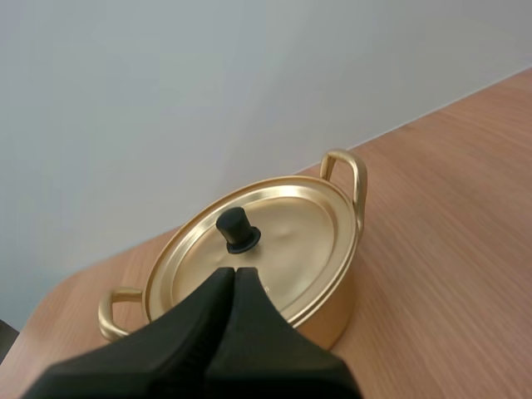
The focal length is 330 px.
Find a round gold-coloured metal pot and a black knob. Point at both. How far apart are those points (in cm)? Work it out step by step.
Round gold-coloured metal pot: at (311, 224), depth ≈ 23.5 cm
Black knob: at (241, 236), depth ≈ 22.9 cm
Difference in the image plane ≈ 5.1 cm
Depth difference = 23.5 - 22.9 = 0.6 cm
Total distance = sqrt(difference in the image plane^2 + depth difference^2) = sqrt(5.1^2 + 0.6^2) = 5.1 cm
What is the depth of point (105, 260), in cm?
46.7
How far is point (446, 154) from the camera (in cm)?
34.3
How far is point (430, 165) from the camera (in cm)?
34.0
